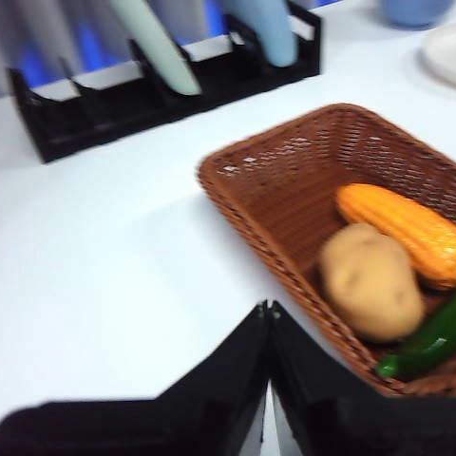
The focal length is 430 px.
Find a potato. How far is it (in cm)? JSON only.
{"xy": [371, 290], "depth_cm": 28.5}
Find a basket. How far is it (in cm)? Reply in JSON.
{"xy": [273, 182], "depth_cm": 45.2}
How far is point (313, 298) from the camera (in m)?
0.290
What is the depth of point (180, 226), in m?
0.439
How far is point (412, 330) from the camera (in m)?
0.291
